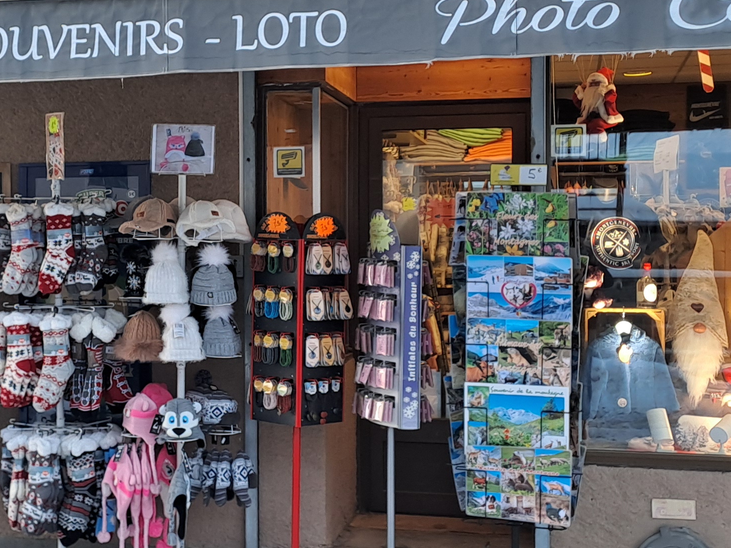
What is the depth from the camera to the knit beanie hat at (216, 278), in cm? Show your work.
Edges: (213, 243), (213, 305)
Physical size across the view ≈ 28.0 cm
Size in the image = 305 - 243 = 62 px
Focal length ≈ 1280 px
Distance = focal length × physical size / size in the image = 1280 × 28.0 / 62 = 578.1 cm
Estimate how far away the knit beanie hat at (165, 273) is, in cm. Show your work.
Edges: (165, 241), (165, 304)
Physical size across the view ≈ 28.2 cm
Size in the image = 304 - 241 = 63 px
Distance = focal length × physical size / size in the image = 1280 × 28.2 / 63 = 573.0 cm
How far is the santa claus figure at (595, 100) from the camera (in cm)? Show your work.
Edges: (600, 67), (600, 133)
Physical size across the view ≈ 30.1 cm
Size in the image = 133 - 67 = 66 px
Distance = focal length × physical size / size in the image = 1280 × 30.1 / 66 = 583.8 cm
